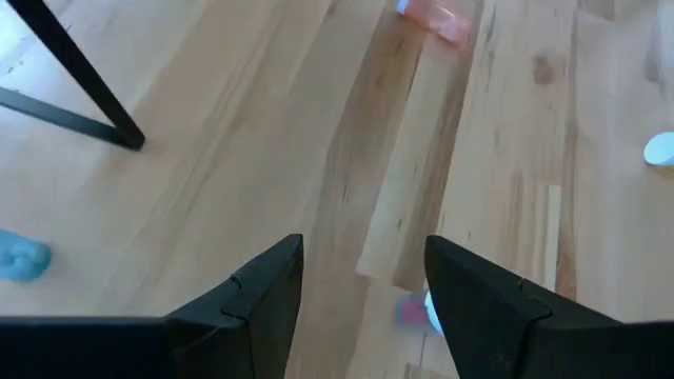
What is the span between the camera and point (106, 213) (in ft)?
0.644

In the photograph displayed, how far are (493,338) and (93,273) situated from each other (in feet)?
0.662

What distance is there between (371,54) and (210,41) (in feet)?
0.406

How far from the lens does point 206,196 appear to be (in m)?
0.209

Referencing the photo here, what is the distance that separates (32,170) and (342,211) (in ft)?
0.612

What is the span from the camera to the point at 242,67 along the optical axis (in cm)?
25.0

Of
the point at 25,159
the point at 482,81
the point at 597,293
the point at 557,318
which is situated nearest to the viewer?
the point at 557,318

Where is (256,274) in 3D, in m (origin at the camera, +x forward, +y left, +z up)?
(0.076, 0.018, -0.018)

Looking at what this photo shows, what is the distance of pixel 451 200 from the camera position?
23.3 cm

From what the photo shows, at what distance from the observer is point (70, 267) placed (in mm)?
183

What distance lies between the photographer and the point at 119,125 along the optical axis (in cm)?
19.2

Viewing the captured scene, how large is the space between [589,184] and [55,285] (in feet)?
1.158

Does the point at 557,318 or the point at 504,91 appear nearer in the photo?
the point at 557,318

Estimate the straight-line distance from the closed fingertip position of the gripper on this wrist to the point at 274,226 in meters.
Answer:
0.111

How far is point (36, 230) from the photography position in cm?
18.7

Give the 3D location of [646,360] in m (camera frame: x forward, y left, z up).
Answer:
(0.040, -0.037, -0.020)

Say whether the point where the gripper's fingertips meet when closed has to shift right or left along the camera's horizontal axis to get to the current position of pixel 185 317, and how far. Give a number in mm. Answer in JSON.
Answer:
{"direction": "left", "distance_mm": 36}

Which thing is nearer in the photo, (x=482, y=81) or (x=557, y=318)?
(x=557, y=318)

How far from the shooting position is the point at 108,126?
0.707ft

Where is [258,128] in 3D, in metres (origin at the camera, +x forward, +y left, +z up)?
(0.232, 0.055, 0.043)

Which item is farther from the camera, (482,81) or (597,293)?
(482,81)

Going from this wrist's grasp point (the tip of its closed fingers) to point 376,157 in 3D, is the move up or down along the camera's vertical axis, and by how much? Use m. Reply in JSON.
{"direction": "up", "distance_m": 0.043}

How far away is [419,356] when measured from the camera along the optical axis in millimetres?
193

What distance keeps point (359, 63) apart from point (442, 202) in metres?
0.126

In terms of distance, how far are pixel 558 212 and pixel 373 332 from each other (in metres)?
0.160

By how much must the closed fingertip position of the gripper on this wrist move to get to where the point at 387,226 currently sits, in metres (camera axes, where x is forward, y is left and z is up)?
(0.110, -0.020, -0.003)

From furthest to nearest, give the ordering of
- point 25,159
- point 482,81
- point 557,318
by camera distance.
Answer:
point 482,81 → point 25,159 → point 557,318
